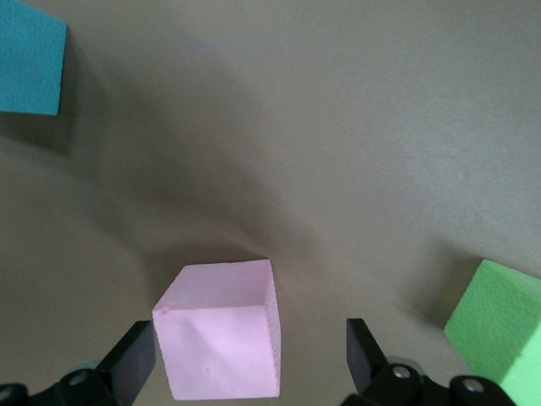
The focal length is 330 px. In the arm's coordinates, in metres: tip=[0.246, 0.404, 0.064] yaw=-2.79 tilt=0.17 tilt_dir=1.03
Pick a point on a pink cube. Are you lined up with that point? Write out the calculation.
Pink cube: pixel (222, 330)
Going straight down, the gripper lands at: (253, 314)
Gap right in the image ≈ -0.016 m
Gap up in the image ≈ -0.010 m
Image right, in the arm's axes = (cos(yaw), sin(yaw)) = (cos(-2.79), sin(-2.79)) = (-0.939, -0.344)
Image up, in the arm's axes = (-sin(yaw), cos(yaw)) = (0.344, -0.939)
Move = gap right * image right + gap up * image up = -0.016 * (-0.939, -0.344) + (-0.010) * (0.344, -0.939) = (0.012, 0.015) m
Target = tip + move = (0.246, 0.404) + (0.012, 0.015) = (0.258, 0.419) m
Length of the move = sqrt(0.012^2 + 0.015^2) = 0.019 m
Lined up (within 0.02 m)? 0.019 < 0.02, so yes
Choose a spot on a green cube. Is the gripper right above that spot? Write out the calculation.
Green cube: pixel (498, 330)
Going straight down, the gripper lands at: (253, 314)
Gap right in the image ≈ 0.132 m
Gap up in the image ≈ -0.012 m
Image right, in the arm's axes = (cos(yaw), sin(yaw)) = (cos(-2.79), sin(-2.79)) = (-0.939, -0.344)
Image up, in the arm's axes = (-sin(yaw), cos(yaw)) = (0.344, -0.939)
Move = gap right * image right + gap up * image up = 0.132 * (-0.939, -0.344) + (-0.012) * (0.344, -0.939) = (-0.128, -0.034) m
Target = tip + move = (0.246, 0.404) + (-0.128, -0.034) = (0.118, 0.370) m
Length of the move = sqrt((-0.128)^2 + (-0.034)^2) = 0.132 m
Lined up (within 0.02 m)? 0.132 >= 0.02, so no
